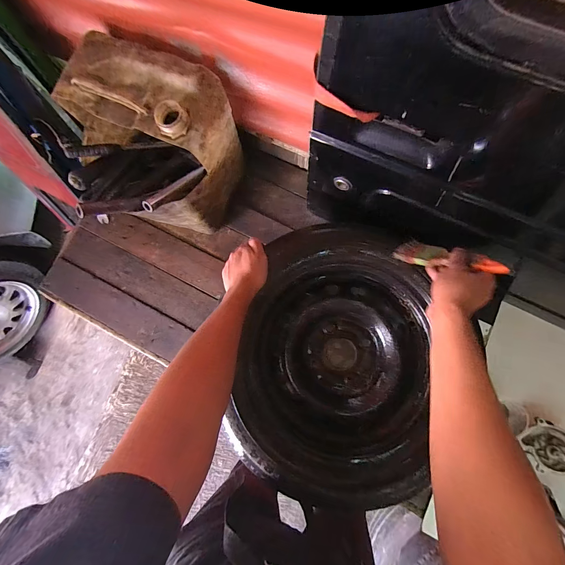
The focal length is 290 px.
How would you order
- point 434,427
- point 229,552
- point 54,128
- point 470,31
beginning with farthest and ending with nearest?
point 54,128 → point 229,552 → point 434,427 → point 470,31

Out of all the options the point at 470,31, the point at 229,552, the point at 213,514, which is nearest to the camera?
the point at 470,31

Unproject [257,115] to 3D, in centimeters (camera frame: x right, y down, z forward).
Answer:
(-5.3, -34.7, 59.3)

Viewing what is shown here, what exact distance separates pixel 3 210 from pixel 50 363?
0.765 metres

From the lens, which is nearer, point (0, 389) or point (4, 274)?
point (4, 274)

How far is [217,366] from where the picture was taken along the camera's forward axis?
0.353m

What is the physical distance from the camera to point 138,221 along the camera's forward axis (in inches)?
30.47

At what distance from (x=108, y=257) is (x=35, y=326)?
1.066 m

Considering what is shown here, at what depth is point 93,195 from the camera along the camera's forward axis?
1.863ft

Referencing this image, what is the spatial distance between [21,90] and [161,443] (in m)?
0.817

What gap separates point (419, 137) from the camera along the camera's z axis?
1.254 feet

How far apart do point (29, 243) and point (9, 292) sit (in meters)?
0.236

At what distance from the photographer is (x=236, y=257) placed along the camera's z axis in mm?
534

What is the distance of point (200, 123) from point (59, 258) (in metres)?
0.567

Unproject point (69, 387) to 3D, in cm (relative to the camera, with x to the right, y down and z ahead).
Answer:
(-106.4, 52.4, 142.6)

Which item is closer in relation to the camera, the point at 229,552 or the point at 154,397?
the point at 154,397

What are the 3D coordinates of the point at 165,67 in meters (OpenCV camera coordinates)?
(-0.208, -0.383, 0.508)

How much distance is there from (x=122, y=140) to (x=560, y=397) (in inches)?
48.70

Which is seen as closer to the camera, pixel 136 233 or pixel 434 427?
pixel 434 427

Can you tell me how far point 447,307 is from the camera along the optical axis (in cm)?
39.3

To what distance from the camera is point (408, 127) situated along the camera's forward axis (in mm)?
379

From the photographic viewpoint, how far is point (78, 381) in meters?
1.423

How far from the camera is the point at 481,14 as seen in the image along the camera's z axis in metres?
0.234
